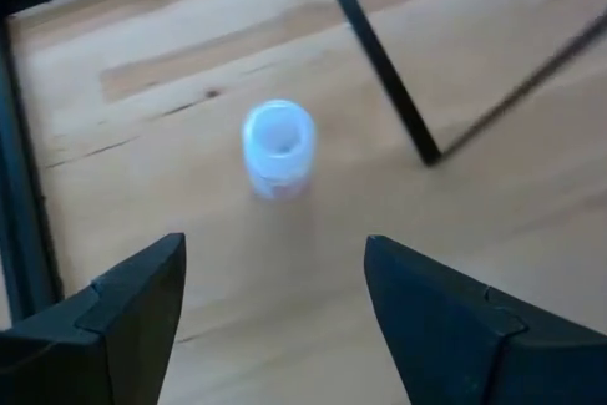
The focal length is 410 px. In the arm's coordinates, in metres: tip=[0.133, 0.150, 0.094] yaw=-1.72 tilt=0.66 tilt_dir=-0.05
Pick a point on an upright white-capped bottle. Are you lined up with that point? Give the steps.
Upright white-capped bottle: at (278, 150)
Going straight down, the gripper lands at: (282, 283)
Error right in the picture ≈ 0.000 m
Error up in the picture ≈ 0.062 m
Picture right, in the arm's axes = (cos(yaw), sin(yaw)) = (cos(-1.72), sin(-1.72)) = (-0.149, -0.989)
Picture up, in the arm's axes = (-sin(yaw), cos(yaw)) = (0.989, -0.149)
Move = error right × picture right + error up × picture up = 0.000 × (-0.149, -0.989) + 0.062 × (0.989, -0.149) = (0.061, -0.009) m
Goal = tip + move = (0.133, 0.150) + (0.061, -0.009) = (0.194, 0.141) m
Length of the move = √(0.061² + (-0.009)²) = 0.062 m
Lined up (within 0.02 m)? 0.062 ≥ 0.02, so no
